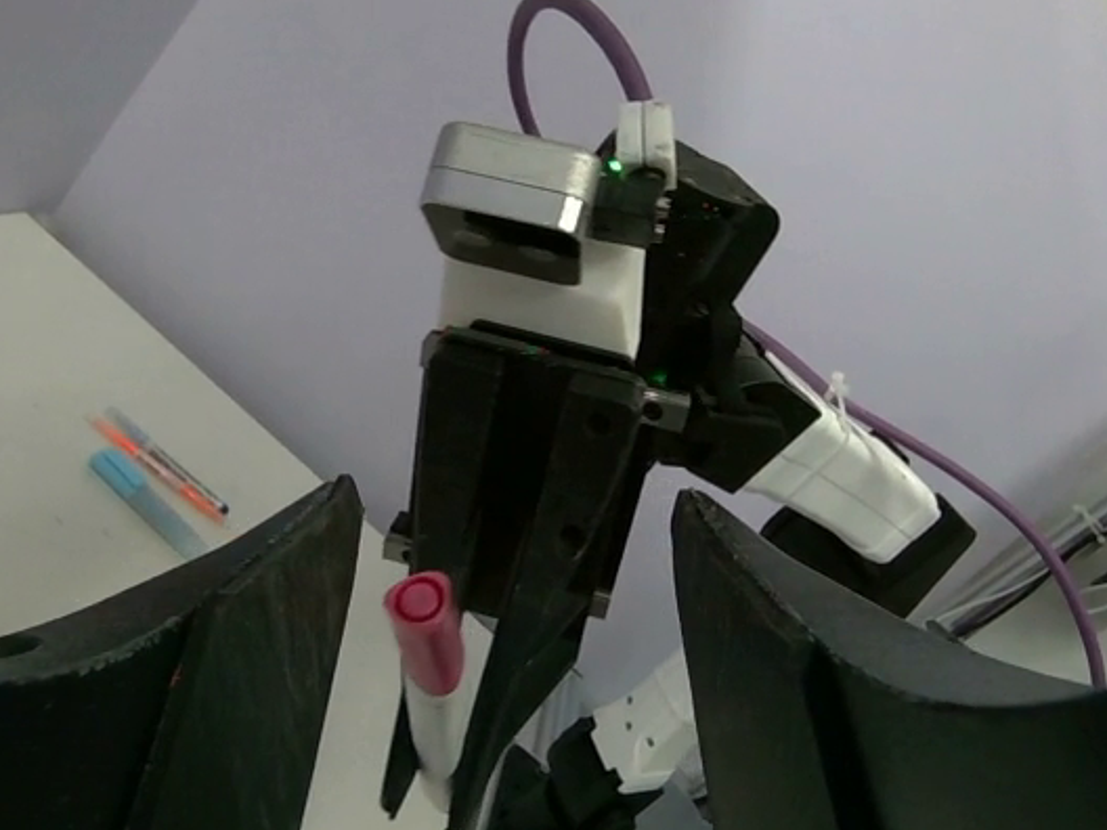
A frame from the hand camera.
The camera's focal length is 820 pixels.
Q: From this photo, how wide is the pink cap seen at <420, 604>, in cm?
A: Around 1.1 cm.
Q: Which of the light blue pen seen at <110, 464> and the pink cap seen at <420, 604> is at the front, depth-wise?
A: The pink cap.
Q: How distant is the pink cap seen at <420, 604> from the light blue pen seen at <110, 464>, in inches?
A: Around 24.6 in.
